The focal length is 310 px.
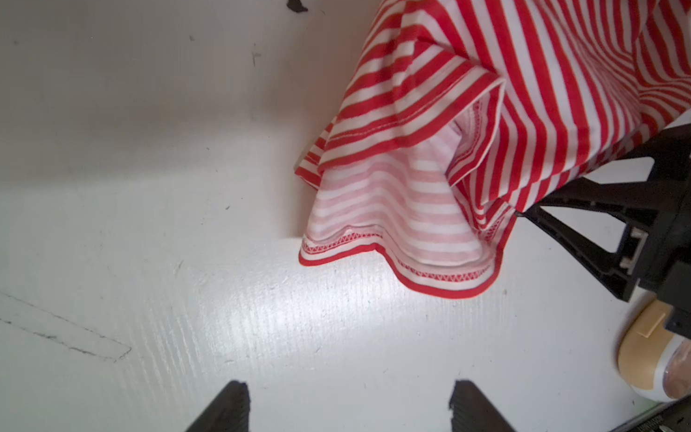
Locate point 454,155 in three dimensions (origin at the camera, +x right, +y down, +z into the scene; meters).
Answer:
(0.048, -0.025, 0.137)

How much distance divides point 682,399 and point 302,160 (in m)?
0.596

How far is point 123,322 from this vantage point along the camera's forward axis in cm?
16.9

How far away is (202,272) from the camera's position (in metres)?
0.175

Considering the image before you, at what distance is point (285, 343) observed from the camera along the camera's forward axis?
20.2 centimetres

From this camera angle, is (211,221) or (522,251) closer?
(211,221)

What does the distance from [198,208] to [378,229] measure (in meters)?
0.096

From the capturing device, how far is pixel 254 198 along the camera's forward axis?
0.175m

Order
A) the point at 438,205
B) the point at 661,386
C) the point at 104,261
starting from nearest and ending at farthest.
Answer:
the point at 438,205 → the point at 104,261 → the point at 661,386

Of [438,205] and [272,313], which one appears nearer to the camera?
[438,205]

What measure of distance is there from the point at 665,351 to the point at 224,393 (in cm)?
40.3

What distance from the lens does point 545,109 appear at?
0.448ft

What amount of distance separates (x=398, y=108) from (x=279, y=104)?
0.240 ft

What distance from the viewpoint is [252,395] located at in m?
0.203

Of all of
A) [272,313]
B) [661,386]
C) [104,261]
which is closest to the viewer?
[104,261]

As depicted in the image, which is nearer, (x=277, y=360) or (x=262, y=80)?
(x=262, y=80)

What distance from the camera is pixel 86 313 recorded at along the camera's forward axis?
16.3cm

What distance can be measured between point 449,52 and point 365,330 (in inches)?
6.61

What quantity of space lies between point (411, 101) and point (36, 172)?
0.168 m

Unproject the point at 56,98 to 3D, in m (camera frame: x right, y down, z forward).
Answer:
(-0.126, -0.048, 0.140)

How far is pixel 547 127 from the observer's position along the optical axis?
138 mm

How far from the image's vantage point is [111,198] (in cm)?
15.5

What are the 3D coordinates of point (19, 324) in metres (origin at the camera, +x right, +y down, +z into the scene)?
(-0.159, 0.049, 0.155)
